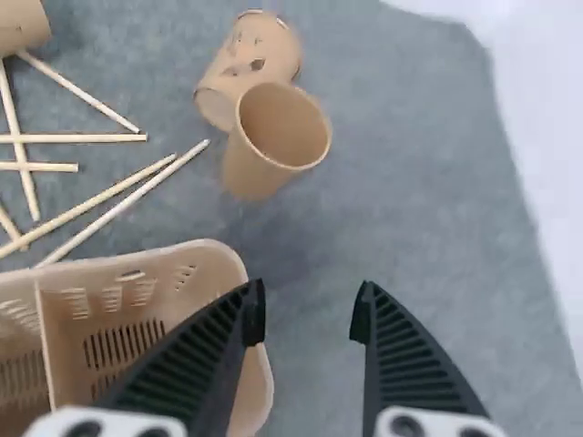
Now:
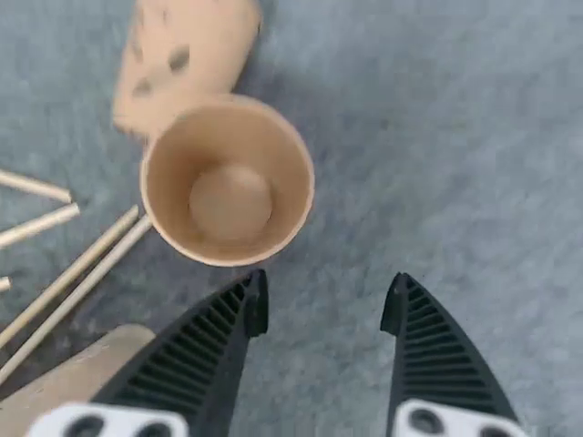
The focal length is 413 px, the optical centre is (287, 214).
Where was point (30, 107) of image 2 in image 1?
[127, 69]
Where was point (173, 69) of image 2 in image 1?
[252, 68]
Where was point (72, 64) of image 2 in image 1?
[164, 56]
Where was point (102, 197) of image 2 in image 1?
[160, 140]
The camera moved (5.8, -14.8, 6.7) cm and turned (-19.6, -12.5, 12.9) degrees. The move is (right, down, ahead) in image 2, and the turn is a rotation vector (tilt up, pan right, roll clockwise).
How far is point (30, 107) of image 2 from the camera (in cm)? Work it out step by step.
In image 1: (127, 69)
Lens distortion: small
Corrected for the turn = (127, 69) rotated by (19.6, 12.5, -12.9) degrees = (157, -62)
Disparity in y = -62 - 107 = -169 px
Pixels from centre = -62 - 214 = -276 px
Depth = (focal length · move down - pixels from centre · move ahead) / disparity = (413 · (-14.8) - (-276) · 6.7) / (-169) = (-6112.4 - (-1849.2)) / (-169) = -4263.2 / (-169) = 25.2 cm
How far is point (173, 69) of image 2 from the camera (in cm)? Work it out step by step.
In image 1: (252, 68)
Lens distortion: small
Corrected for the turn = (252, 68) rotated by (19.6, 12.5, -12.9) degrees = (288, -115)
Disparity in y = -115 - 69 = -184 px
Pixels from centre = -115 - 214 = -329 px
Depth = (focal length · move down - pixels from centre · move ahead) / disparity = (413 · (-14.8) - (-329) · 6.7) / (-184) = (-6112.4 - (-2204.3)) / (-184) = -3908.1 / (-184) = 21.2 cm
